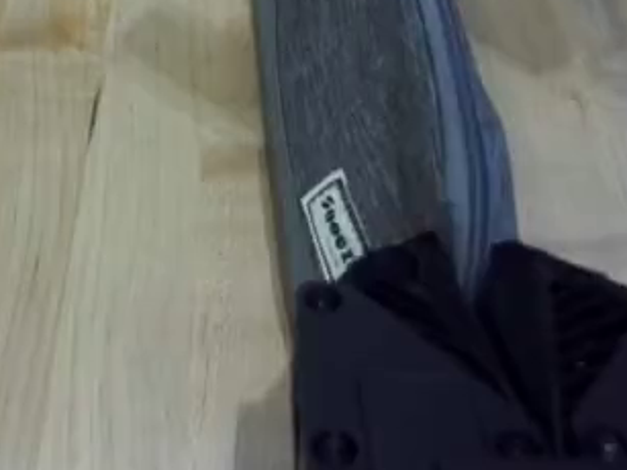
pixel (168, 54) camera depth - 13 inches.
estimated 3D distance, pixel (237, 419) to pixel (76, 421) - 2 inches.
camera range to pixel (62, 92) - 12 inches.
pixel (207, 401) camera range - 10 inches.
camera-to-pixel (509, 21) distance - 14 inches.
